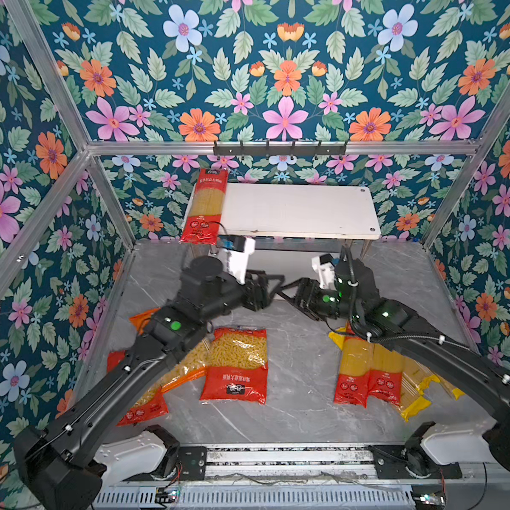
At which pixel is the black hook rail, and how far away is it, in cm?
(242, 151), 93.8 cm
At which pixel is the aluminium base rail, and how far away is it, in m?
(253, 462), 0.770 m
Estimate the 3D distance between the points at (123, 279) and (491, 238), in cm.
123.2
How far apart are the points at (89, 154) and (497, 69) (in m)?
1.150
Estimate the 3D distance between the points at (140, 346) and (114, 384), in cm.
6.2
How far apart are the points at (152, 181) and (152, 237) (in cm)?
27.3
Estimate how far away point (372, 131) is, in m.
0.925
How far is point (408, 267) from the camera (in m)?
1.153
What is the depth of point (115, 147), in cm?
94.6
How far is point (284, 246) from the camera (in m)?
1.225
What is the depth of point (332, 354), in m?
0.938
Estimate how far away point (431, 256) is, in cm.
123.6
